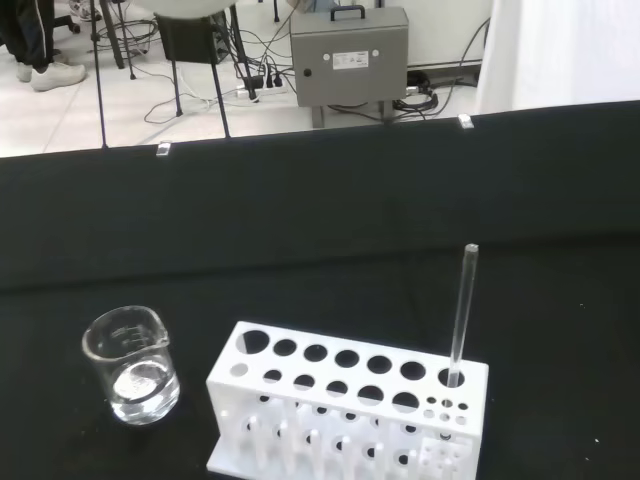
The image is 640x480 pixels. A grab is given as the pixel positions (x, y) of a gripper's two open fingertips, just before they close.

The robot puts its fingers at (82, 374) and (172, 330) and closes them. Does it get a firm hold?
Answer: Yes

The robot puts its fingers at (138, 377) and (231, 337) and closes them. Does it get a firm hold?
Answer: No

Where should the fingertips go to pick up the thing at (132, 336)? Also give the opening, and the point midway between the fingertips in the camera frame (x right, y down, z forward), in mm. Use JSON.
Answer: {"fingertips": [[80, 372], [176, 332]], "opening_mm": 90, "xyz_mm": [-181, 104, 576]}

